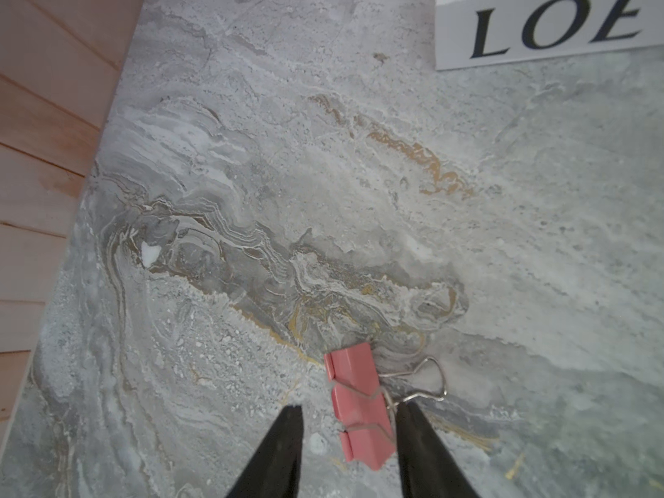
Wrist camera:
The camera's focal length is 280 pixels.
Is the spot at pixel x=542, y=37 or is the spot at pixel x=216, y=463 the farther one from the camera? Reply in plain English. It's the spot at pixel x=216, y=463.
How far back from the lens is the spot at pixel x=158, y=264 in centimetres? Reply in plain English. Close to 22 cm.
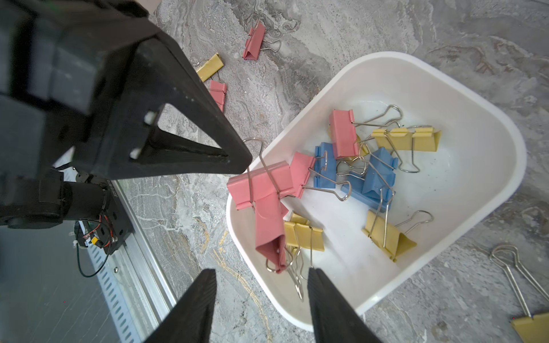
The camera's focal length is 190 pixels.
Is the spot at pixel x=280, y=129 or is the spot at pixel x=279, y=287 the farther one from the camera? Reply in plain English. It's the spot at pixel x=280, y=129.
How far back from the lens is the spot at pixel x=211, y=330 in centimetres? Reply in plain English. Close to 27 cm.
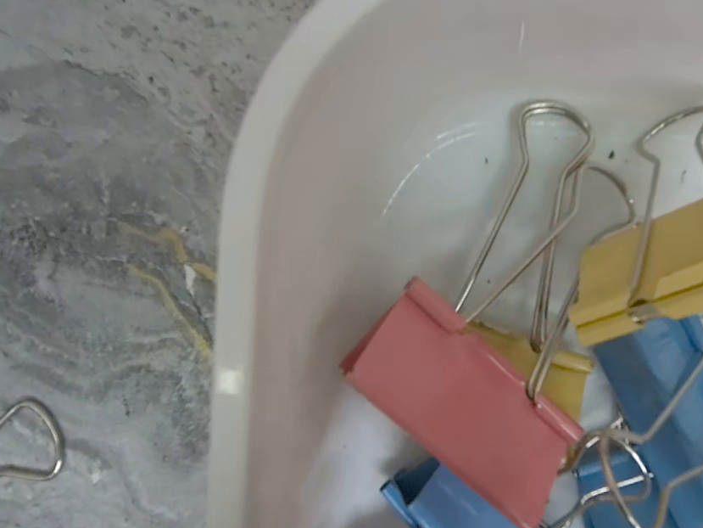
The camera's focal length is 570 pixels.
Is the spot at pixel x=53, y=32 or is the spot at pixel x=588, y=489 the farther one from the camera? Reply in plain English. It's the spot at pixel x=53, y=32.
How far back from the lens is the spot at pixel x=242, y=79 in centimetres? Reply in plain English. Close to 15 cm.
